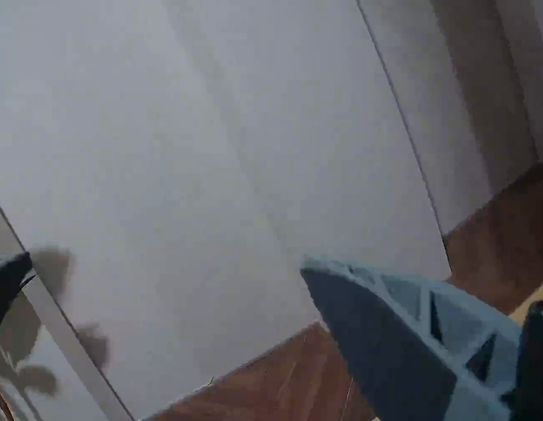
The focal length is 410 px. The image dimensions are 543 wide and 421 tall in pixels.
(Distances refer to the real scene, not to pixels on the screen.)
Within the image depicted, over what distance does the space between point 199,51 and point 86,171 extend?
534 mm

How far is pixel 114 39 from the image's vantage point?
1154 millimetres

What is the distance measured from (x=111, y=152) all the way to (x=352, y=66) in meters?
0.824

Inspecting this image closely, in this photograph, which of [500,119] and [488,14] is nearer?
[488,14]

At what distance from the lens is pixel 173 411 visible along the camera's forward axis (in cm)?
152.7

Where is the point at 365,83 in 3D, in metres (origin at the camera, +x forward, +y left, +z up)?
(1.342, -0.315, 0.400)

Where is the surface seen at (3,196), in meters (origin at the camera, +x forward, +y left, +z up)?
(1.139, 0.831, 0.023)

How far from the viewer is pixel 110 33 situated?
3.753 feet

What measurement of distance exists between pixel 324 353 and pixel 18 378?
102.4cm

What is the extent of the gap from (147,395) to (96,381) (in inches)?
10.24

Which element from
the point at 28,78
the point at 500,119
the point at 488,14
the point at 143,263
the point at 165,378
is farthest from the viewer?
the point at 500,119

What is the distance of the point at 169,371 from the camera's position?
1.523 meters

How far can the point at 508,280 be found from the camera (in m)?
1.536

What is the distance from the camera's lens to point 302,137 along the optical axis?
130.5cm

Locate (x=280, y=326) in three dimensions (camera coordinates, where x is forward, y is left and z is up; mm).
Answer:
(1653, -44, -449)

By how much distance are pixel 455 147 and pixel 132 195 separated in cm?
133.5

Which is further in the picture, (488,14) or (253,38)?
(488,14)

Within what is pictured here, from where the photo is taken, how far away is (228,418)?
143.4cm

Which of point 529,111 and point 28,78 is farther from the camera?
point 529,111

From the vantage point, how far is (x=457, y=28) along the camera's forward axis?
5.483ft

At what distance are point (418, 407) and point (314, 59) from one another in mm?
1282

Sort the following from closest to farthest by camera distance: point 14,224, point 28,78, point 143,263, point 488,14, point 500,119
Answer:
point 28,78 < point 14,224 < point 143,263 < point 488,14 < point 500,119

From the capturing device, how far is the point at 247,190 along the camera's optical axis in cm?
145.6
